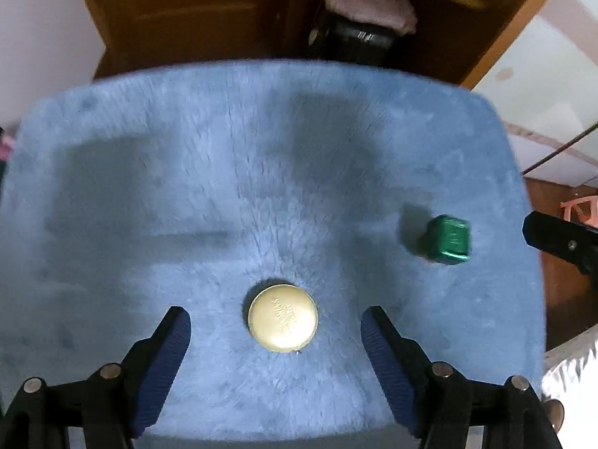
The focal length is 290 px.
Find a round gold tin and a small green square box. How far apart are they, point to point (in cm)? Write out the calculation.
Round gold tin: pixel (283, 317), depth ≈ 21.7 cm
Small green square box: pixel (447, 238), depth ≈ 21.4 cm
Gap in the image plane ≈ 15.0 cm
Depth gap = 21.7 − 21.4 = 0.3 cm
Straight-line distance = √(gap in the image plane² + depth gap²) = √(15.0² + 0.3²) = 15.0 cm
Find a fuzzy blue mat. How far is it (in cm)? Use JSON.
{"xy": [177, 183], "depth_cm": 25.2}
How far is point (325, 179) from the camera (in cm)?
26.0
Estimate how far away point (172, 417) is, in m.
0.204
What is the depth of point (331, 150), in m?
0.268
